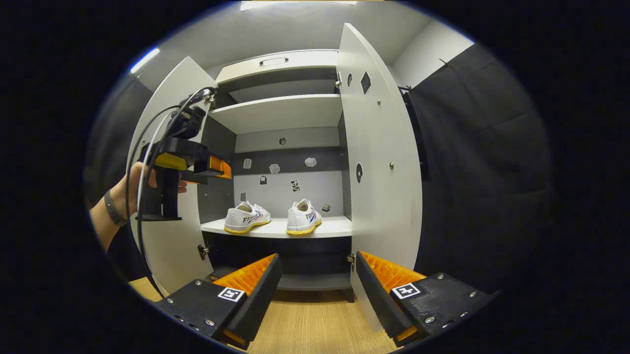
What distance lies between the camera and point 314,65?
1.385ft

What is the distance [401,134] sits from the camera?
142mm

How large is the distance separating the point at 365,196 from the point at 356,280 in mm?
254

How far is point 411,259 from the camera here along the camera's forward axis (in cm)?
12.5

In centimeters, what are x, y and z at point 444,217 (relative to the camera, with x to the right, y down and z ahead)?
(72.0, 23.0, 63.9)

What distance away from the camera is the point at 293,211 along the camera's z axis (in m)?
0.35

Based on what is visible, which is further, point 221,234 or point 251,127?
point 251,127

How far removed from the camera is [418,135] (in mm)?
840

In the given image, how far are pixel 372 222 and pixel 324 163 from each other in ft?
1.58

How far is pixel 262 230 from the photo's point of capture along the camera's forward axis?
423mm

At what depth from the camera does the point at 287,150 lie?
2.273 feet

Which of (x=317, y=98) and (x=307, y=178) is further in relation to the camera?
(x=307, y=178)

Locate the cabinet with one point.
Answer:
(275,62)

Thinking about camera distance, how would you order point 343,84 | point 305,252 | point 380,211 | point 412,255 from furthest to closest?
1. point 305,252
2. point 343,84
3. point 380,211
4. point 412,255

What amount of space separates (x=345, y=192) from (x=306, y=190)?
0.553ft

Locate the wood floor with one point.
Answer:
[310, 325]

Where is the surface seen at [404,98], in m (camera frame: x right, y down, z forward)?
(0.646, -0.687, 0.860)

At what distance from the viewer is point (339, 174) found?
68.2 centimetres

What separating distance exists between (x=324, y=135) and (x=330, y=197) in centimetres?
32.0
